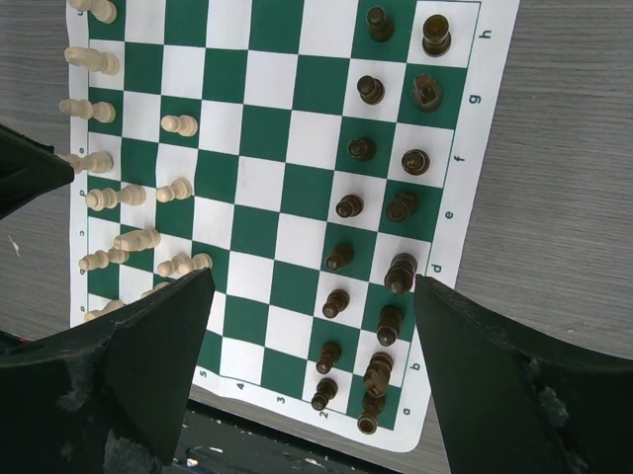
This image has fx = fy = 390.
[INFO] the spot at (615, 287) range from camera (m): 0.231
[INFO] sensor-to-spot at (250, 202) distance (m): 0.293
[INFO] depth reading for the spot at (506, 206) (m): 0.242
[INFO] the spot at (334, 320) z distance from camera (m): 0.290
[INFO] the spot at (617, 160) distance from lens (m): 0.220
